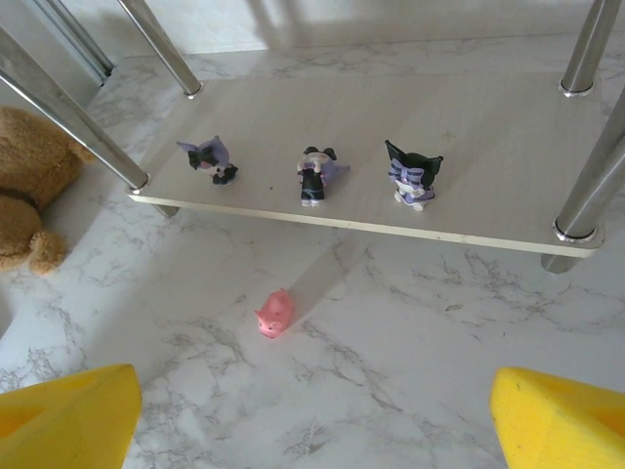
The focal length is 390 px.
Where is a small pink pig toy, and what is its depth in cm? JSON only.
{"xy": [274, 315], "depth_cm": 38.5}
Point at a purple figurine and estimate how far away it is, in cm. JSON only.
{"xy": [209, 156], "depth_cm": 38.5}
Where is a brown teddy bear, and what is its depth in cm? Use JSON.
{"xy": [42, 158], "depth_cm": 54.7}
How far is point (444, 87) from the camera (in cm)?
41.3
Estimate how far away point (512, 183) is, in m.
0.338
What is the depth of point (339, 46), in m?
0.600
